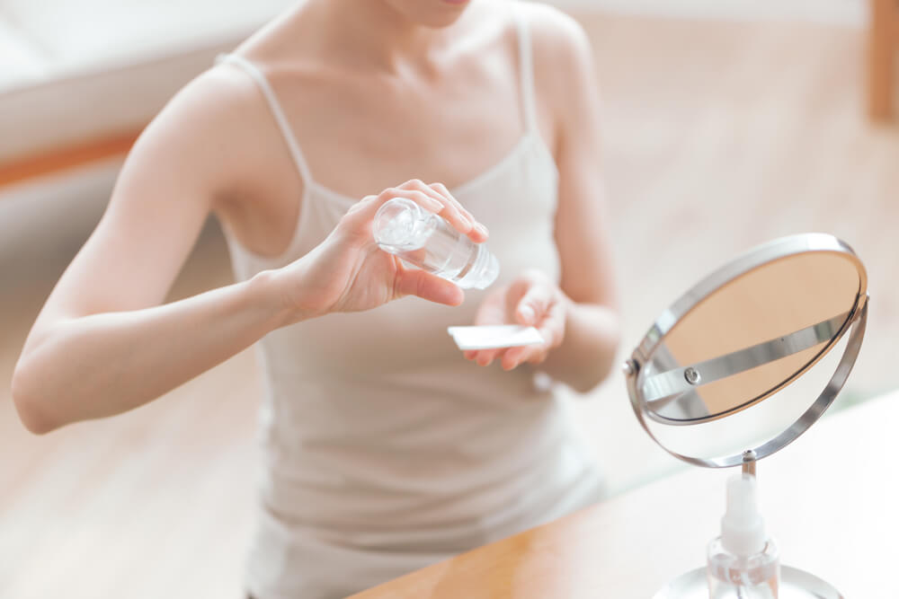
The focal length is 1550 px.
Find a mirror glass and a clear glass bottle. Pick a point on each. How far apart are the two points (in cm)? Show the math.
Mirror glass: pixel (750, 338), depth ~ 109.9 cm
Clear glass bottle: pixel (432, 244), depth ~ 112.5 cm
Gap across the image ~ 23.4 cm
Depth gap = 112.5 - 109.9 = 2.6 cm
Distance = sqrt(gap across the image**2 + depth gap**2) = sqrt(23.4**2 + 2.6**2) = 23.5 cm
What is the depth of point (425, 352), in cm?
147.7
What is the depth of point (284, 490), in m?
1.553
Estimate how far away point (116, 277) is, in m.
1.284
